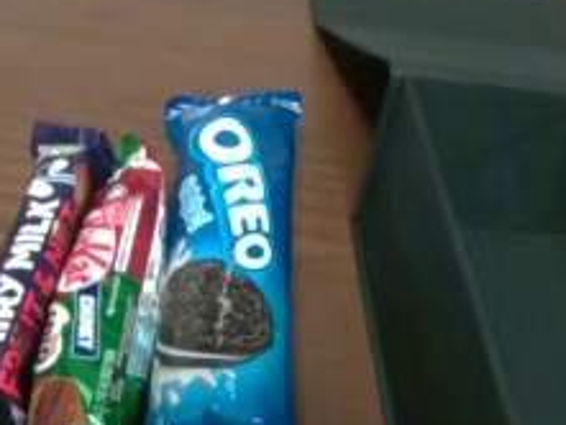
Query: The surface at (313, 298) vs the Oreo pack near (218, 305): is the first one farther from the camera? Answer yes or no.
Result: Yes.
Query: The surface at (34, 113) vs the surface at (385, 323): is the first one farther from the camera? Answer yes or no.
Result: Yes.
Query: The surface at (434, 247) vs the surface at (408, 88): is the first one farther from the camera? Answer yes or no.
Result: No.
Query: The surface at (434, 247) from the Oreo pack near (218, 305), distance?
Result: 68 millimeters.
Query: From this vantage point, how far off is the surface at (377, 385)?
Result: 299 millimeters.
Query: What's the camera's distance to the surface at (362, 380)?
Result: 300 millimeters.
